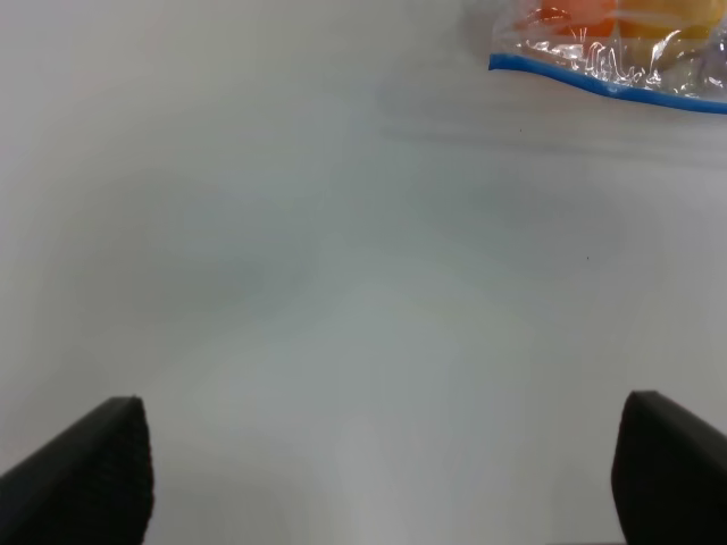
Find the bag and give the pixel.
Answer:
(613, 58)

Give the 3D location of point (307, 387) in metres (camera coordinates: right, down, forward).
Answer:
(-0.035, 0.062, 0.384)

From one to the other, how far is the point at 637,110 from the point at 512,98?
9.4cm

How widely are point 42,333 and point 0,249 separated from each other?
7.0cm

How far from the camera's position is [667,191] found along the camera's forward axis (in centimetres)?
48.2

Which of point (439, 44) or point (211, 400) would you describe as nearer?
point (211, 400)

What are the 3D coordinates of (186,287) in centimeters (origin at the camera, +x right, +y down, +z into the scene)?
(-11.0, 0.7, 41.6)

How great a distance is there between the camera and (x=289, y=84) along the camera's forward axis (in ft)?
1.681

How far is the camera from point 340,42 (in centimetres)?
54.5

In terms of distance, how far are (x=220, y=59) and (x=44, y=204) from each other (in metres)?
0.171

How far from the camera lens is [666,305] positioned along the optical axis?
1.416 feet

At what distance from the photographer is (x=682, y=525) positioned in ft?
0.328

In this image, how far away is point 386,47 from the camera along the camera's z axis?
0.544 metres

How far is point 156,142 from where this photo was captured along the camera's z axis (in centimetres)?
47.5

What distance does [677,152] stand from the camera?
0.499 metres
